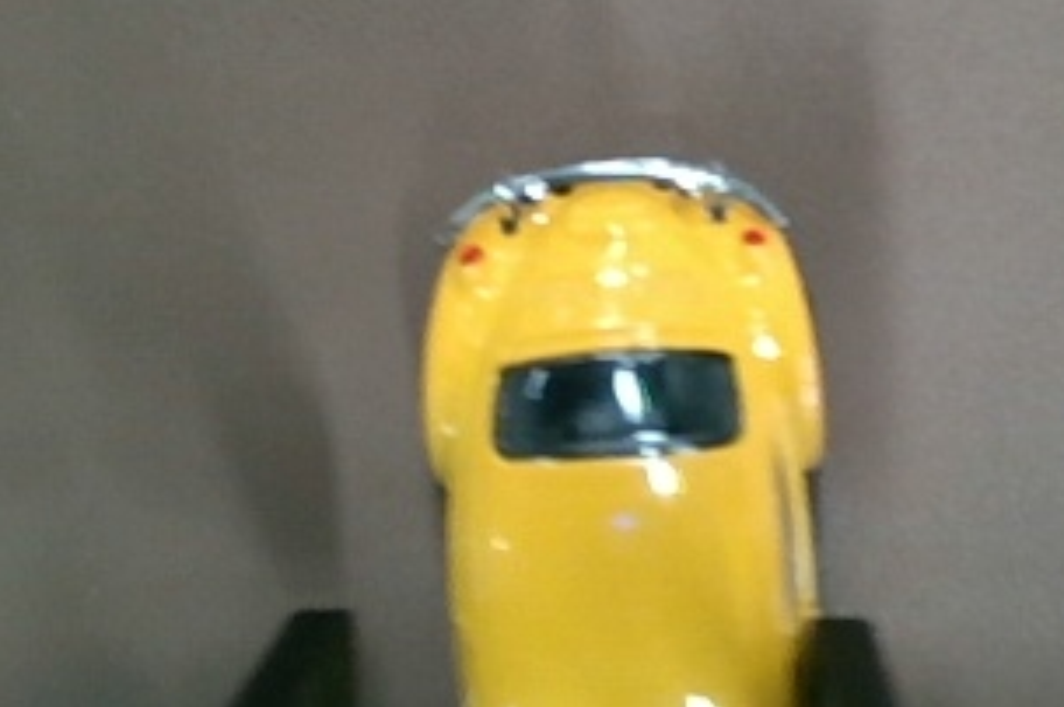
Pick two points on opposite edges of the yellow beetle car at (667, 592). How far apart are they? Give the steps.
Actual size ≈ 3.9 cm
Endpoints: (451, 594), (814, 591)
Size in pixels = √((814 − 451)² + (594 − 591)²) = 363 px
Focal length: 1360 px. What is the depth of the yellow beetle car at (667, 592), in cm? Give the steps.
Distance from the camera = focal length × actual size ÷ size in pixels = 1360 × 3.9 ÷ 363 = 14.6 cm
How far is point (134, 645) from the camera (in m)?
0.172
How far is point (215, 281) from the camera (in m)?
0.167
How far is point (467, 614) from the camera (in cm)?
14.0
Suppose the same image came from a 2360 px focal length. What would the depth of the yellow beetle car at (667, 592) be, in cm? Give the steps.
Distance from the camera = focal length × actual size ÷ size in pixels = 2360 × 3.9 ÷ 363 = 25.4 cm
